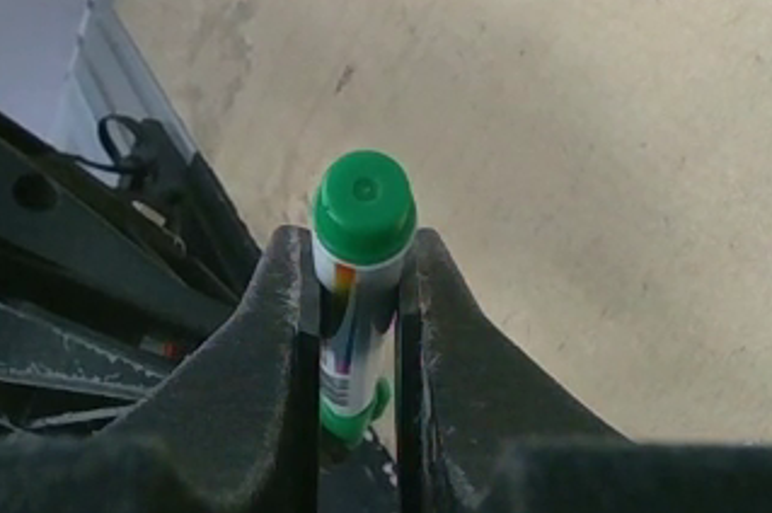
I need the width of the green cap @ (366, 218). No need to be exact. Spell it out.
Ten millimetres.
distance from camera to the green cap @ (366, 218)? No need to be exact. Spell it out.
One hundred four millimetres.
